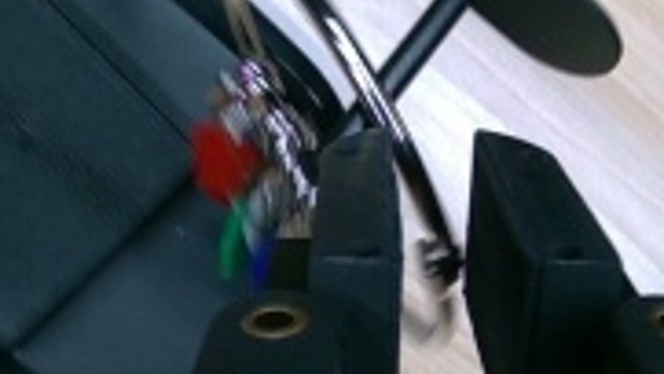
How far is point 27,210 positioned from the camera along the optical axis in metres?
0.27

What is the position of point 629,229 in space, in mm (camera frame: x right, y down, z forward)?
(121, 17, 319)

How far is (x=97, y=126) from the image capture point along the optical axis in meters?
0.27

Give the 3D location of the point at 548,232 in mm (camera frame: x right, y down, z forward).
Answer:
(22, 5, 79)

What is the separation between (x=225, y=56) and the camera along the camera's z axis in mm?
297

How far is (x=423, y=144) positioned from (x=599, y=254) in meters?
0.23

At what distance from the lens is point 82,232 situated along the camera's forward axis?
26.8 centimetres

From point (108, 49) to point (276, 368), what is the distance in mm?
226

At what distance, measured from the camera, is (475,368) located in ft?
1.00

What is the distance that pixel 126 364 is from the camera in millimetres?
285

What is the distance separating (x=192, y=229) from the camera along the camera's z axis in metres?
0.29

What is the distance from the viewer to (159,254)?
11.37 inches

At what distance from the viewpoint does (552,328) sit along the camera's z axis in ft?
0.25

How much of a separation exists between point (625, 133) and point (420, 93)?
8.8cm

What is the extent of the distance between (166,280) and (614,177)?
7.09 inches

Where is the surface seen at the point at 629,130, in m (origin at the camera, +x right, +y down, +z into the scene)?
(0.122, -0.023, 0.322)

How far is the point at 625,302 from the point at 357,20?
24.7 cm

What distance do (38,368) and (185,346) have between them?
0.05 m
